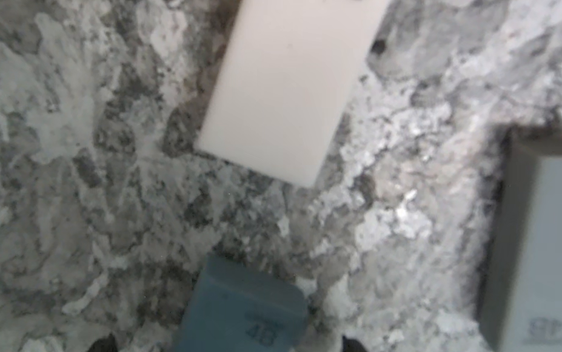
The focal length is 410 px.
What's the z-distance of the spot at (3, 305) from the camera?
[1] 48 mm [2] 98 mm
2
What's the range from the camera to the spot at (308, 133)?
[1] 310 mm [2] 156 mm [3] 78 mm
3
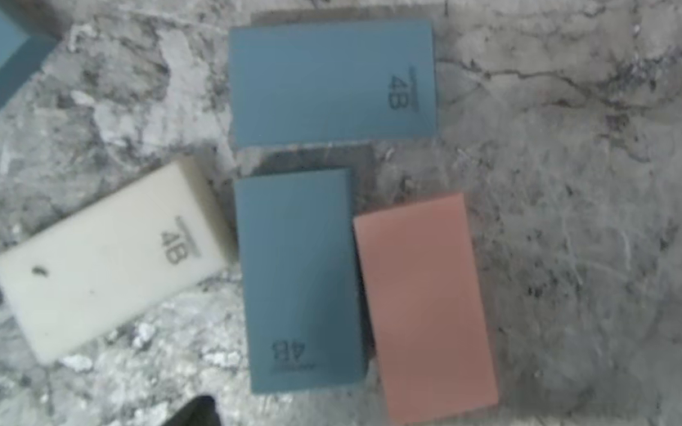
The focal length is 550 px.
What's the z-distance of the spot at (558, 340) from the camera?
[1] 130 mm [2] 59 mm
1
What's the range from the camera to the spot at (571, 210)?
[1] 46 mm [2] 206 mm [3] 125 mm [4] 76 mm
3
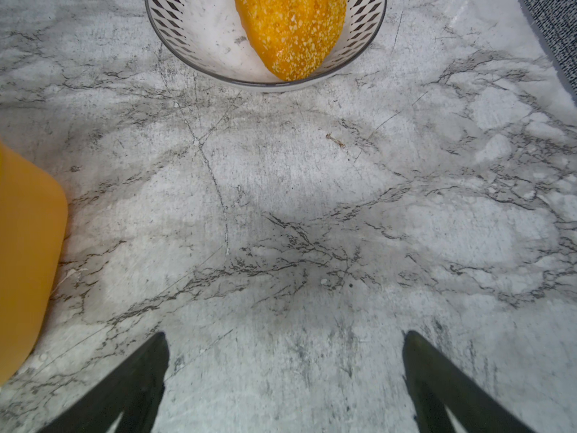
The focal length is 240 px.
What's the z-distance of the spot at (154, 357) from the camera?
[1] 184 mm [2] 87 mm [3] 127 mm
2
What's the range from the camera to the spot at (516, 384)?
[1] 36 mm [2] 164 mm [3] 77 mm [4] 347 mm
2
